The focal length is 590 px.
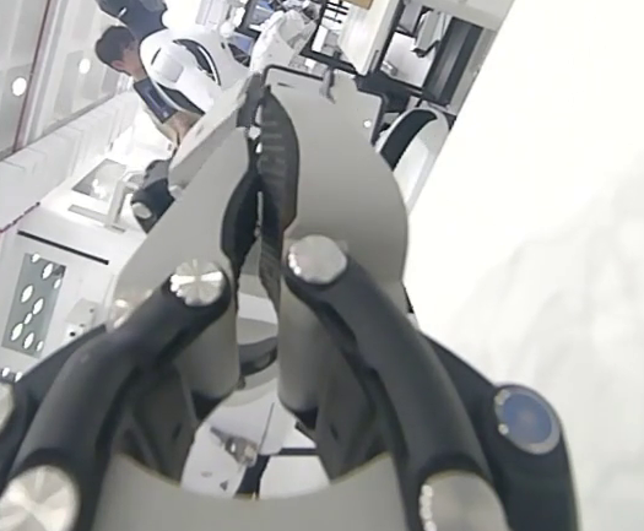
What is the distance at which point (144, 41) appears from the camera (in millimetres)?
1637

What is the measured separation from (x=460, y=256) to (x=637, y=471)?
229mm

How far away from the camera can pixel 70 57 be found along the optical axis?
5.091m

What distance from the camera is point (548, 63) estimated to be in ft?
1.365

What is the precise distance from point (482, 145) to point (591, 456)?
0.909ft

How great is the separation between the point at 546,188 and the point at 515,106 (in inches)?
4.07

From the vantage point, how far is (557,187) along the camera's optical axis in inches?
14.58

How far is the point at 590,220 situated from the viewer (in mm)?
332

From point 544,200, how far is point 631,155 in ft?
0.246

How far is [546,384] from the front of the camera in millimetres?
337

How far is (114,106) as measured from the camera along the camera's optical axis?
5319mm

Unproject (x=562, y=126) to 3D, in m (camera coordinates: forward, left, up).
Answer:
(0.380, -0.163, 0.097)

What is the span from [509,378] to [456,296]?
0.354 ft

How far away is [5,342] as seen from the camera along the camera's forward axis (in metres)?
5.226

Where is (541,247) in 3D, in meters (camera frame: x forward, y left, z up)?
(0.372, -0.139, 0.017)

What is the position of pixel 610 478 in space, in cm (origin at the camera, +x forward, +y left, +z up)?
(28.1, -12.4, -8.7)

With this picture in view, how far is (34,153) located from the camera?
4888 mm
